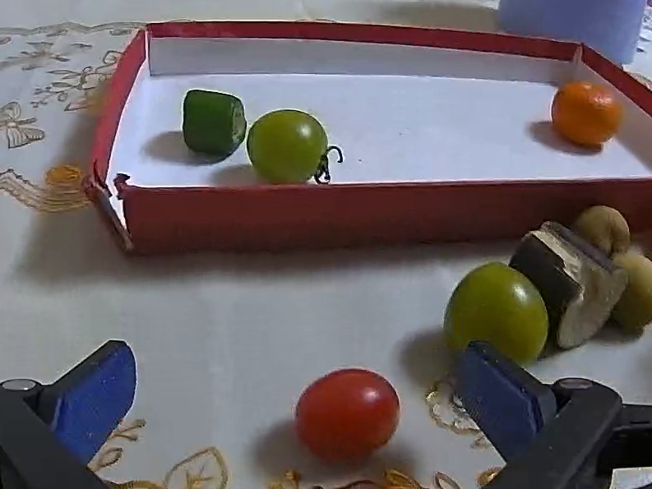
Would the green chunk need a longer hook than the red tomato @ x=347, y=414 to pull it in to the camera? yes
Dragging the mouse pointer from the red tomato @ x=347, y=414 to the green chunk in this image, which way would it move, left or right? left
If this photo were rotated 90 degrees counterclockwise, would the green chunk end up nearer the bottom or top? bottom
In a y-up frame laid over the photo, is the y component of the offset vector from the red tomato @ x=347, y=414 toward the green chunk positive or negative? positive
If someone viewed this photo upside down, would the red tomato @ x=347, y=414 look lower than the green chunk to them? no
